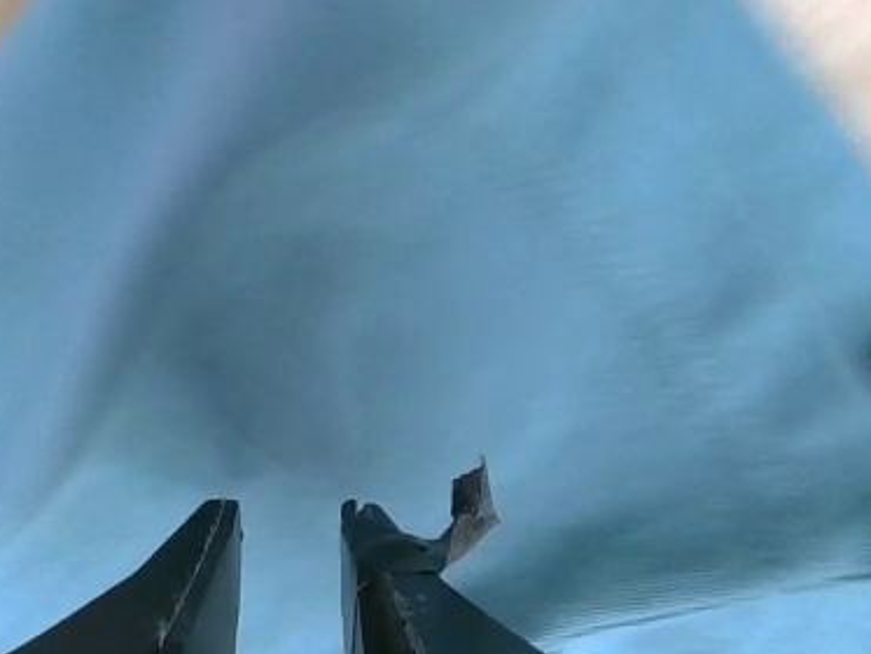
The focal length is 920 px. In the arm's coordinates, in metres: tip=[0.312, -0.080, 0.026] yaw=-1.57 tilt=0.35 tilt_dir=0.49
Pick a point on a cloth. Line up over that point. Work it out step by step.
Cloth: pixel (386, 167)
Going straight down, the gripper lands at: (302, 473)
Error right in the picture ≈ 0.012 m
Error up in the picture ≈ 0.056 m
Picture right, in the arm's axes = (cos(yaw), sin(yaw)) = (cos(-1.57), sin(-1.57)) = (0.001, -1.000)
Picture up, in the arm's axes = (-sin(yaw), cos(yaw)) = (1.000, 0.001)
Move = error right × picture right + error up × picture up = 0.012 × (0.001, -1.000) + 0.056 × (1.000, 0.001) = (0.056, -0.012) m
Goal = tip + move = (0.312, -0.080) + (0.056, -0.012) = (0.368, -0.092) m
Distance to move = √(0.056² + (-0.012)²) = 0.057 m
Lined up before the move (within 0.02 m)? 0.057 ≥ 0.02, so no
